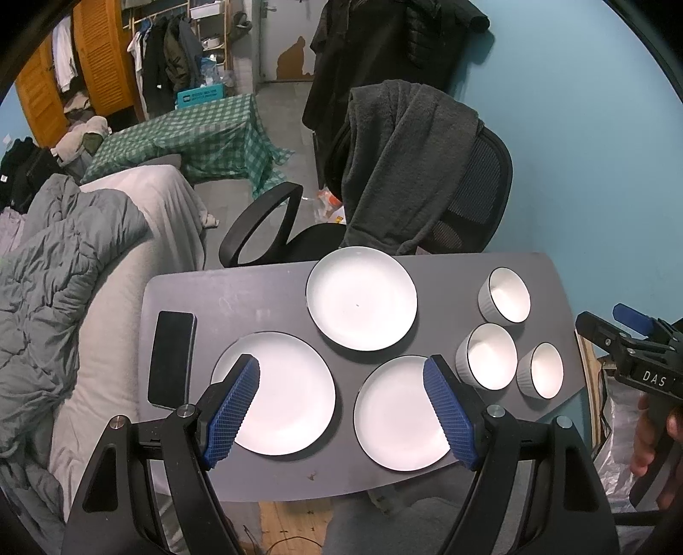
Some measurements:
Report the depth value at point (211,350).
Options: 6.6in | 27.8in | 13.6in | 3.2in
13.6in
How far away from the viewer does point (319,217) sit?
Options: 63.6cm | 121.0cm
121.0cm
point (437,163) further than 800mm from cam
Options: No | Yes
No
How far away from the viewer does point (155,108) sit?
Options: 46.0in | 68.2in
46.0in
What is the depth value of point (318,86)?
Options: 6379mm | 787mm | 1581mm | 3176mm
787mm
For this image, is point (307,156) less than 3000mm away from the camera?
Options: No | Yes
Yes
